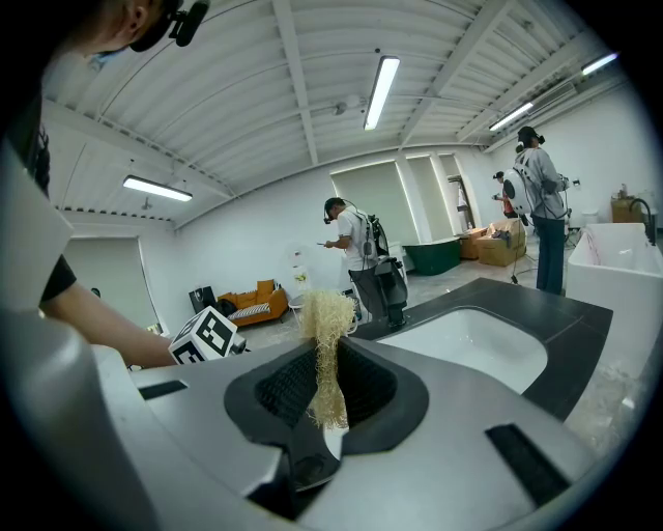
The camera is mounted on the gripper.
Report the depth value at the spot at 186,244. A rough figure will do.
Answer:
Estimated at 3.0 m.
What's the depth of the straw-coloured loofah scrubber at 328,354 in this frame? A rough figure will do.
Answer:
It's about 0.1 m away.
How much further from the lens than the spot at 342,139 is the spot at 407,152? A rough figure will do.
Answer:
Just about 0.4 m.
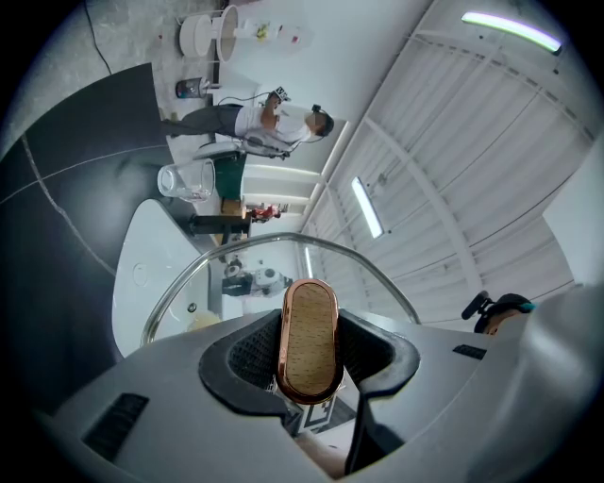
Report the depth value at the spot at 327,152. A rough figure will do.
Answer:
Estimated at 3.1 m.
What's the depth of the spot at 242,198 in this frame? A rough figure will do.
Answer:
It's about 3.2 m away.
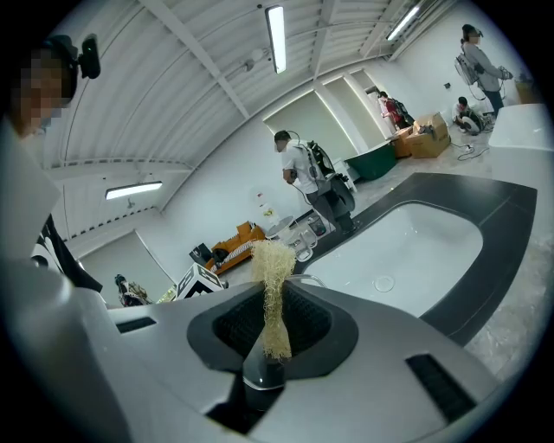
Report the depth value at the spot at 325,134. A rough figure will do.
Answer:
Estimated at 2.7 m.
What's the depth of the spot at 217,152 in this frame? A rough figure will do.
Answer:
It's about 2.9 m away.
